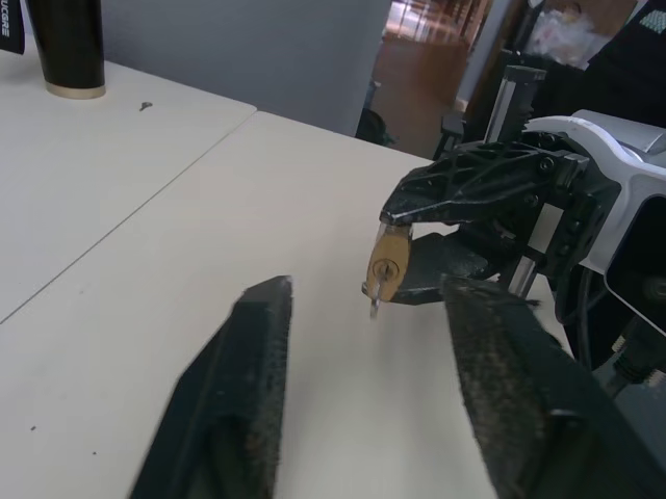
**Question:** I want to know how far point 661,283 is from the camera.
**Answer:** Approx. 13.5 centimeters

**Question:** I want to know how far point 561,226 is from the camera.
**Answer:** Approx. 14.7 centimeters

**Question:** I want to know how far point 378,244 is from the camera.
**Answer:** Approx. 11.5 centimeters

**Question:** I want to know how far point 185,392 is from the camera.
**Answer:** Approx. 6.8 centimeters

